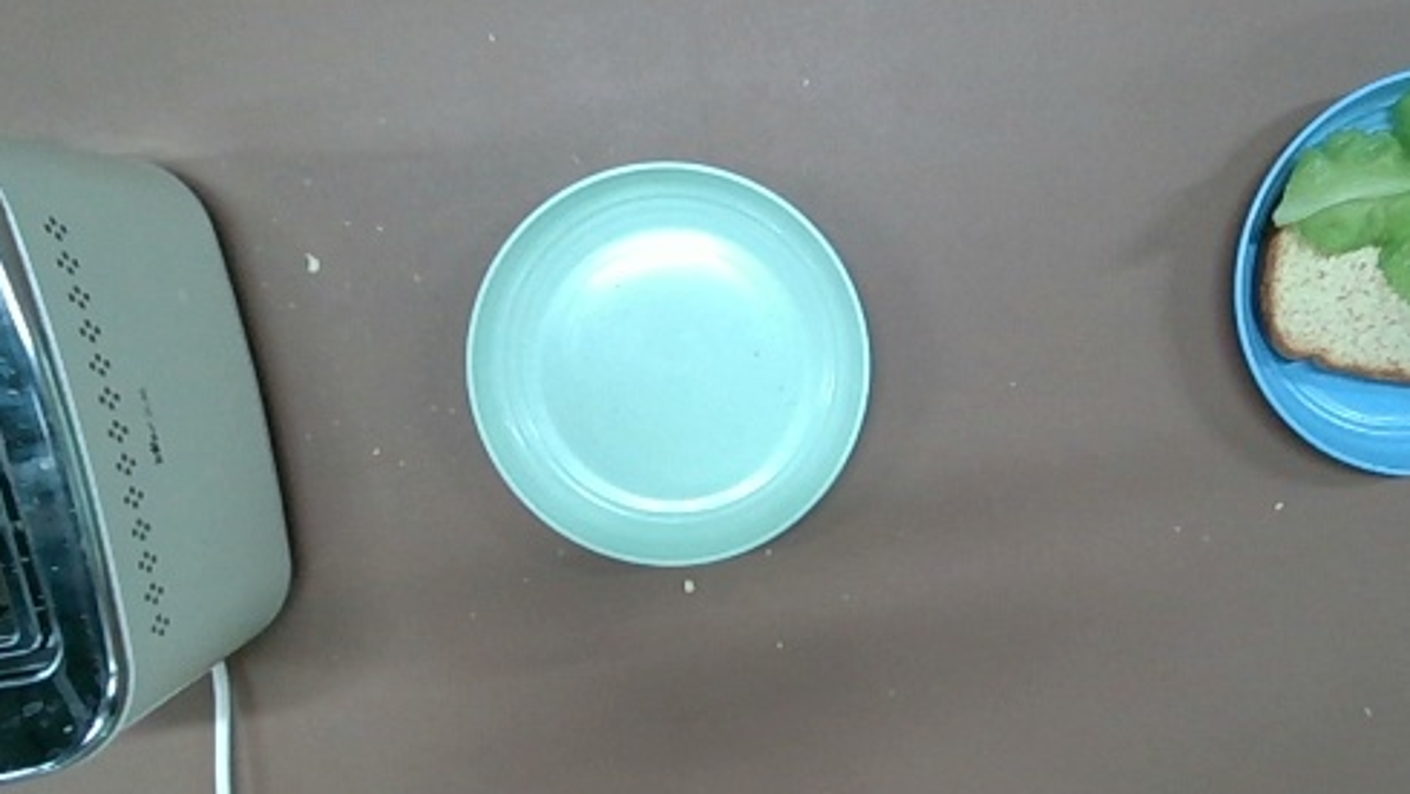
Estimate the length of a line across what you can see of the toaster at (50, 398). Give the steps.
Real size ≈ 24.4 cm
Edge pixels: (50, 145), (50, 769)
Apparent size = 769 - 145 = 624 px
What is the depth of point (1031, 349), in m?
0.568
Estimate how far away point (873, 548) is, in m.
0.586
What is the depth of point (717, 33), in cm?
54.1
